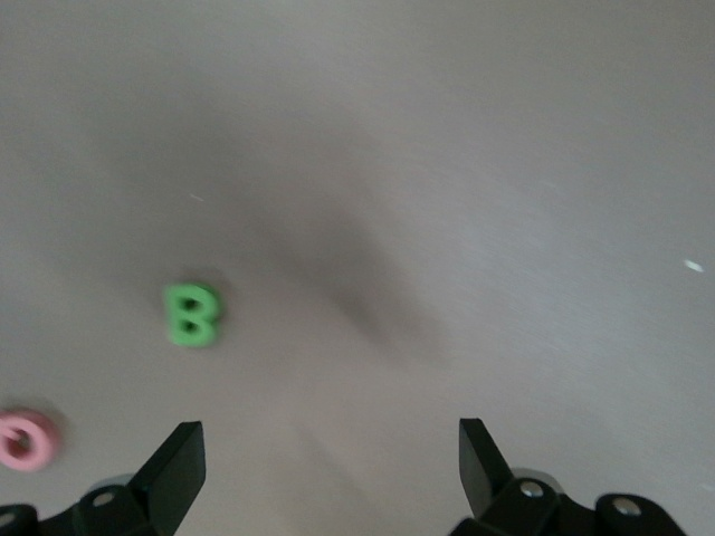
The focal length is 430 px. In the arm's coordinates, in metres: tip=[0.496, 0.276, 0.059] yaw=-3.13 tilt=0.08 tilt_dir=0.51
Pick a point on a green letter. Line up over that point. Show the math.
Green letter: at (192, 304)
Spot straight below the gripper: (346, 365)
Gap right in the image ≈ -0.079 m
Gap up in the image ≈ 0.033 m
Image right, in the arm's axes = (cos(yaw), sin(yaw)) = (cos(-3.13), sin(-3.13)) = (-1.000, -0.012)
Image up, in the arm's axes = (-sin(yaw), cos(yaw)) = (0.012, -1.000)
Move = gap right * image right + gap up * image up = -0.079 * (-1.000, -0.012) + 0.033 * (0.012, -1.000) = (0.079, -0.032) m
Target = tip + move = (0.496, 0.276) + (0.079, -0.032) = (0.575, 0.244) m
Distance to move = sqrt(0.079^2 + (-0.032)^2) = 0.085 m
Lined up before moving (within 0.02 m)? 0.085 >= 0.02, so no
